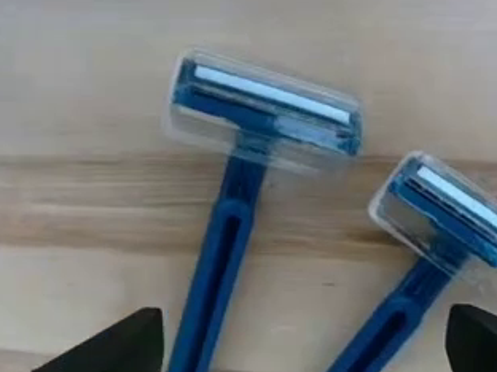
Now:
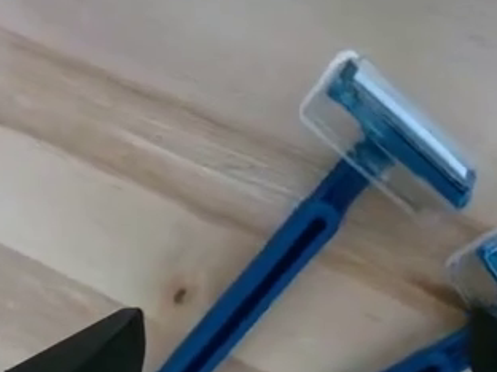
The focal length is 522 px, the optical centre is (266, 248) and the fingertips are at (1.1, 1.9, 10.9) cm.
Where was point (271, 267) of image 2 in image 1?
[208, 278]
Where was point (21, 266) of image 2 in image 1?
[2, 359]
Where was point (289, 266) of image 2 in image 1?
[224, 270]
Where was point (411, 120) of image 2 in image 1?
[271, 89]
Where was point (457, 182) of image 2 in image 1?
[343, 130]
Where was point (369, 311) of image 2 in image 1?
[322, 280]
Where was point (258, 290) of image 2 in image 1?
[209, 301]
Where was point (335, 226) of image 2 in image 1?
[250, 217]
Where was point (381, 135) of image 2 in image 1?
[250, 121]
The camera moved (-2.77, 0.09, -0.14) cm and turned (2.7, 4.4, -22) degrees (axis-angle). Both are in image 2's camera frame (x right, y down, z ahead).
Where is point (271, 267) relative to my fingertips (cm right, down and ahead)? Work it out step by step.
In image 1: (208, 278)
Lens distortion: small
Without the rotation = (208, 278) rotated by (-2.7, -4.4, 22) degrees = (156, 271)
Disparity in x = 156 - 271 = -115 px
Pixels from centre = 156 - 266 = -110 px
Depth = (focal length * move right - pixels from centre * move ahead) / disparity = (522 * (-2.77) - (-110) * (-0.14)) / (-115) = (-1445.94 - 15.4) / (-115) = -1461.34 / (-115) = 12.7 cm
Right of the camera = (x - centre x) * depth / focal length = (271 - 266) * 12.7 / 522 = 0.1 cm
Down from the camera = (y - centre y) * depth / focal length = (267 - 248) * 12.7 / 522 = 0.5 cm
From the fingertips = (right, down, depth) - fingertips = (0.1, 0.5, 12.7) - (1.1, 1.9, 10.9) = (-1.0, -1.4, 1.8) cm
If I closed now, would that point be between the fingertips? no
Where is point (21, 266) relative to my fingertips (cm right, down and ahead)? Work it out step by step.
In image 1: (2, 359)
Lens distortion: small
Without the rotation = (2, 359) rotated by (-2.7, -4.4, 22) degrees = (-80, 269)
Disparity in x = -80 - 21 = -101 px
Pixels from centre = -80 - 266 = -346 px
Depth = (focal length * move right - pixels from centre * move ahead) / disparity = (522 * (-2.77) - (-346) * (-0.14)) / (-101) = (-1445.94 - 48.44) / (-101) = -1494.38 / (-101) = 14.8 cm
Right of the camera = (x - centre x) * depth / focal length = (21 - 266) * 14.8 / 522 = -6.9 cm
Down from the camera = (y - centre y) * depth / focal length = (266 - 248) * 14.8 / 522 = 0.5 cm
From the fingertips = (right, down, depth) - fingertips = (-6.9, 0.5, 14.8) - (1.1, 1.9, 10.9) = (-8.0, -1.4, 3.9) cm
If I closed now, would that point be between the fingertips? no
